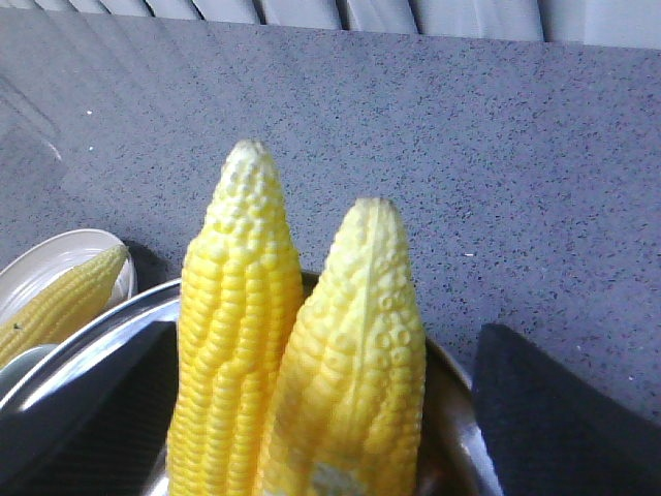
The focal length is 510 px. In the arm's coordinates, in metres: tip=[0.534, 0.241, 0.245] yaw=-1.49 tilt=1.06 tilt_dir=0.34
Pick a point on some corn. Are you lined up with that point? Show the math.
Corn: pixel (345, 410)
Spot straight below the gripper: (364, 388)
Offset right in the image ≈ -0.007 m
Offset up in the image ≈ -0.004 m
Image right, in the arm's axes = (cos(yaw), sin(yaw)) = (cos(-1.49), sin(-1.49)) = (0.081, -0.997)
Image up, in the arm's axes = (-sin(yaw), cos(yaw)) = (0.997, 0.081)
Move = offset right * image right + offset up * image up = -0.007 * (0.081, -0.997) + (-0.004) * (0.997, 0.081) = (-0.005, 0.007) m
Goal = tip + move = (0.534, 0.241) + (-0.005, 0.007) = (0.529, 0.248) m
Length of the move = sqrt((-0.005)^2 + 0.007^2) = 0.009 m
Lined up (within 0.02 m)? 0.009 < 0.02, so yes
